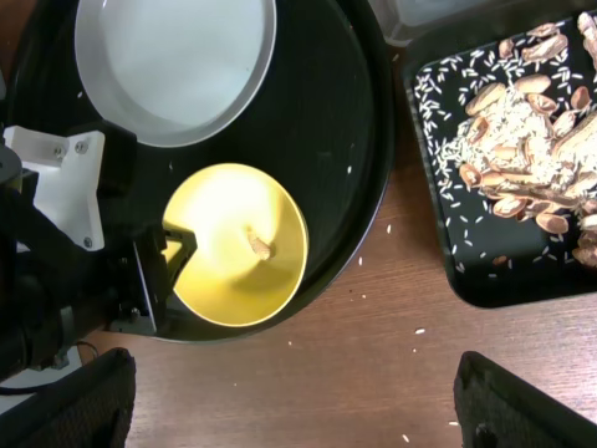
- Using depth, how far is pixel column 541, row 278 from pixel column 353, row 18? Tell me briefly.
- distance from pixel column 541, row 278 to pixel column 353, row 18 is roughly 23.4 cm
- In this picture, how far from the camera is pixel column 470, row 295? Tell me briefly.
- From where the picture was taken, pixel column 470, row 295 is about 28.1 cm away.
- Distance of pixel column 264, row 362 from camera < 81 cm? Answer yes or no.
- Yes
